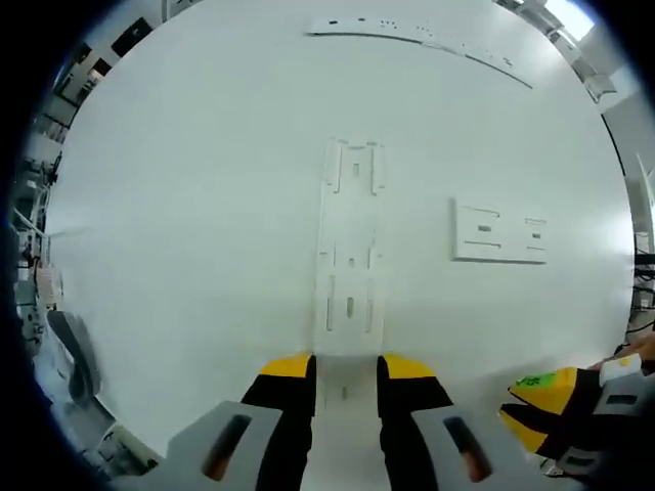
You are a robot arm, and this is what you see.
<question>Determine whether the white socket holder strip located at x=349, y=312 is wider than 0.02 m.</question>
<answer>Yes</answer>
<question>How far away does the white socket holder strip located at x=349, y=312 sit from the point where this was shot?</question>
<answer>About 122 mm</answer>
